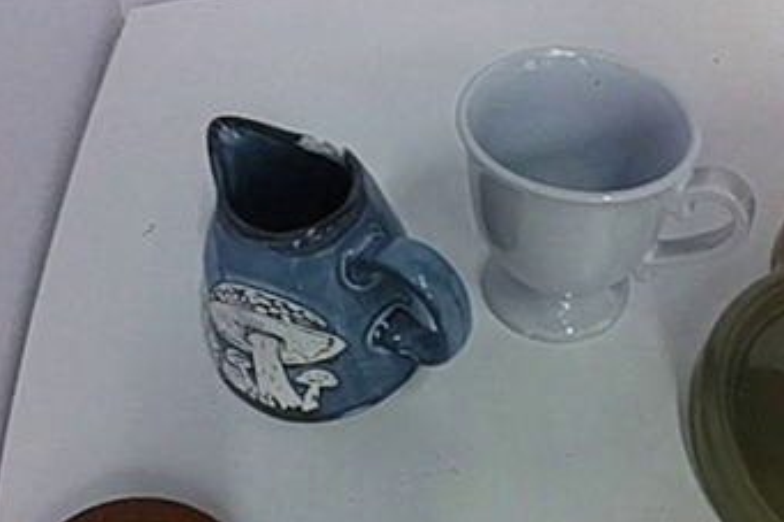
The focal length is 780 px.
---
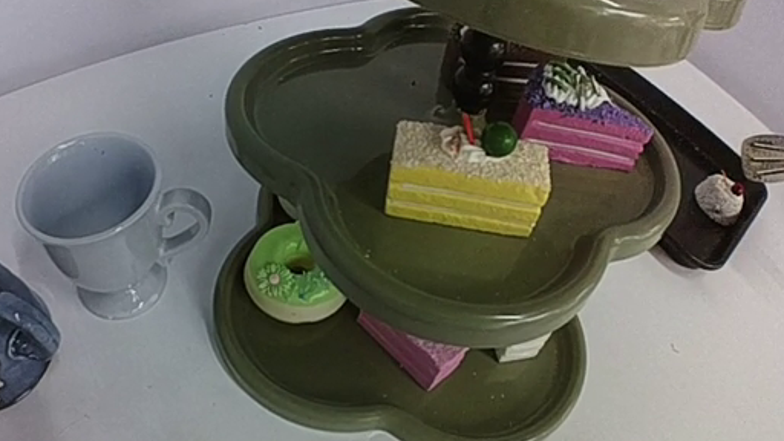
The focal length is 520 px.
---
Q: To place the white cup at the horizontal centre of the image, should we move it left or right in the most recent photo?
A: right
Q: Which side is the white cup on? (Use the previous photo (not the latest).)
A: right
